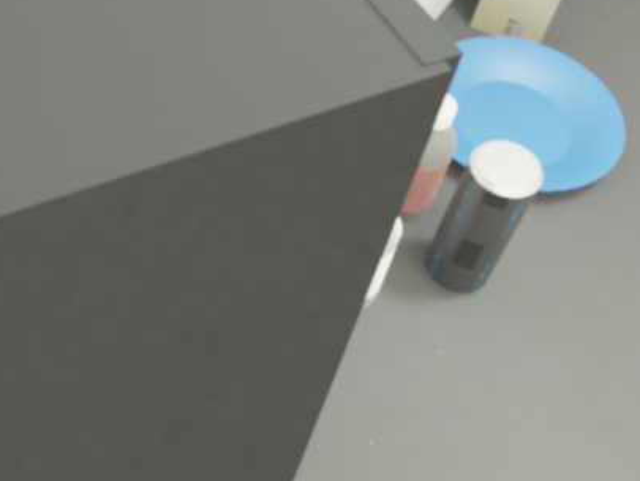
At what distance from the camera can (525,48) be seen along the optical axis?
100.1 centimetres

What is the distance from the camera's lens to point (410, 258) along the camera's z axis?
849 mm

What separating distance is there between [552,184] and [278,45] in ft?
2.25

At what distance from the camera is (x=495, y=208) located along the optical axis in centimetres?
74.3

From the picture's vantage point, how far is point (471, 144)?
0.93 m

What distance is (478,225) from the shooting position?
76.3 centimetres

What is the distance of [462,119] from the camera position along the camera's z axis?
95.1 centimetres

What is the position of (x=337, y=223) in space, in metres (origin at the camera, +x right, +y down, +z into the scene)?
(0.005, -0.005, 0.283)

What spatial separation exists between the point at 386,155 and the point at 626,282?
65.4cm

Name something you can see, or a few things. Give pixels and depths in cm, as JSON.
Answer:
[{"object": "plate", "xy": [536, 109], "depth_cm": 97.5}, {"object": "can", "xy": [482, 215], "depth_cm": 75.3}]

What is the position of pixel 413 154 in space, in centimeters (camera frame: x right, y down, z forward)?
(2.5, -2.3, 27.5)

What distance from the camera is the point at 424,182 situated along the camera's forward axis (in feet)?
2.72

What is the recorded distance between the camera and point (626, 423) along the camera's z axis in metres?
0.79
